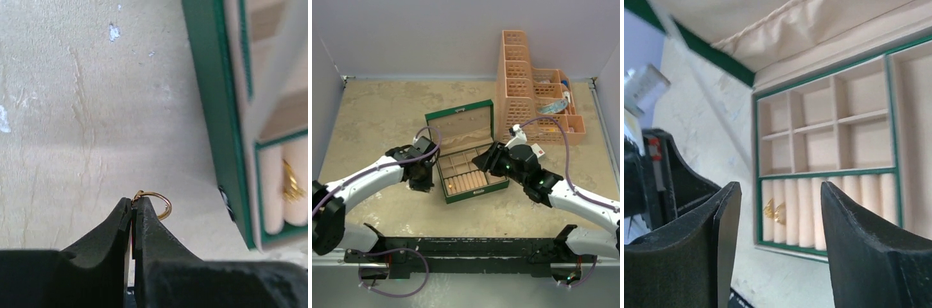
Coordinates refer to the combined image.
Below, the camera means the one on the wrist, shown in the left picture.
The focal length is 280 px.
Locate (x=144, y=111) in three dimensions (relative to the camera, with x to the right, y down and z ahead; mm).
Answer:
(-6, -26, 169)

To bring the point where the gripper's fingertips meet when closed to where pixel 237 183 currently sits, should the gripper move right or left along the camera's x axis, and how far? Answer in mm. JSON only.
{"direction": "right", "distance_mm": 51}

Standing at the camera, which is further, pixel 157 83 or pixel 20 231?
pixel 20 231

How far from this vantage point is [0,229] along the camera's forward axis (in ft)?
0.68

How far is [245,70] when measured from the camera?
0.10m

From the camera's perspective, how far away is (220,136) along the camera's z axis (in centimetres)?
14.9

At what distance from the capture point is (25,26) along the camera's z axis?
0.14 meters

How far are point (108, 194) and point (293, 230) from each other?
0.401 feet

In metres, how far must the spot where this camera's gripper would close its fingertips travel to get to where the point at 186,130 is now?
0.06

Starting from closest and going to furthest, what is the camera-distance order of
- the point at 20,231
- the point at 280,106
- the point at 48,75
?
the point at 280,106 → the point at 48,75 → the point at 20,231

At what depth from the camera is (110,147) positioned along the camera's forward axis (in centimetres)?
18.0

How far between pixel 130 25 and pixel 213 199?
139 millimetres

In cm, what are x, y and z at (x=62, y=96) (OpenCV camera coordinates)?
(-5.3, -3.3, 15.8)

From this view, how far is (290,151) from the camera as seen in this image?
130 mm

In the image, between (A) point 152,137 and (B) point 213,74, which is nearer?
(B) point 213,74

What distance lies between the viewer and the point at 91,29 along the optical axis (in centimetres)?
14.1

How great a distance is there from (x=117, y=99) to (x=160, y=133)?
0.04 metres

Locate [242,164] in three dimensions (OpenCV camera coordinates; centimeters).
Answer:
(4.1, 0.5, 12.7)

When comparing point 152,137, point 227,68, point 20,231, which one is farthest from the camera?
point 20,231

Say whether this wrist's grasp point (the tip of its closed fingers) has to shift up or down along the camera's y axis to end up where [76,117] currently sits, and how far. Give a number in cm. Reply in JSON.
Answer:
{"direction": "up", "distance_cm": 4.9}

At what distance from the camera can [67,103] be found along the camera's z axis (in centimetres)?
16.1

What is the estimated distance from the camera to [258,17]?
0.343 ft

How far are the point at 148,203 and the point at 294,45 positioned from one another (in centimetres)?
9.1

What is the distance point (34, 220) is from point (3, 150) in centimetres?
6.3

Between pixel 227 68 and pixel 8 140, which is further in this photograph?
pixel 8 140

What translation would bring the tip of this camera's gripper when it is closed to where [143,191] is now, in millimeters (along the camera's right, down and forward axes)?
(1, 1, 55)

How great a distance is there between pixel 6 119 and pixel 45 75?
0.123ft
